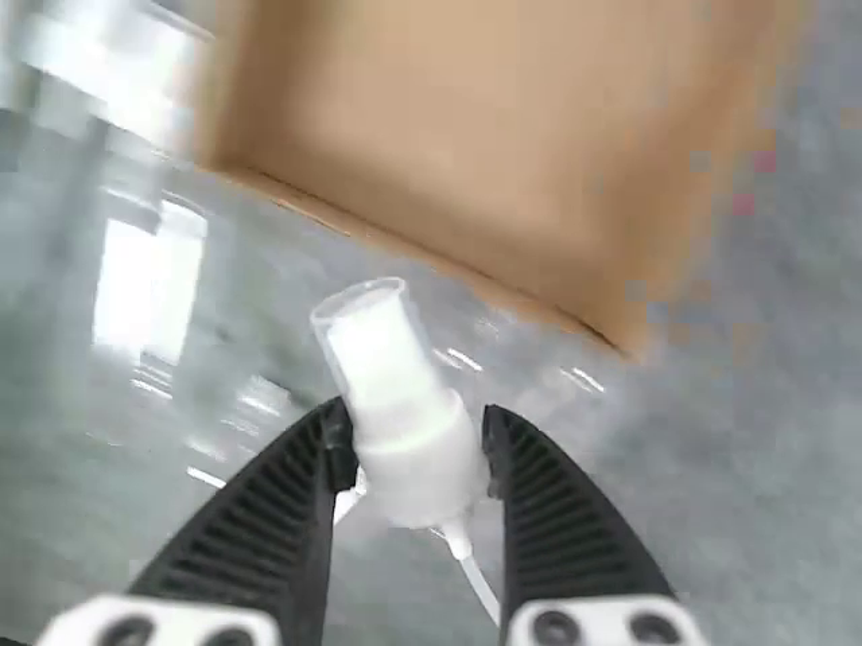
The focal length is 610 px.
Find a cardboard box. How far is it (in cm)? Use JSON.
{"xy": [539, 135], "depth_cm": 23.5}
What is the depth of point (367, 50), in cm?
22.7
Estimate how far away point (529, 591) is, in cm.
8.1
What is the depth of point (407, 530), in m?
0.269
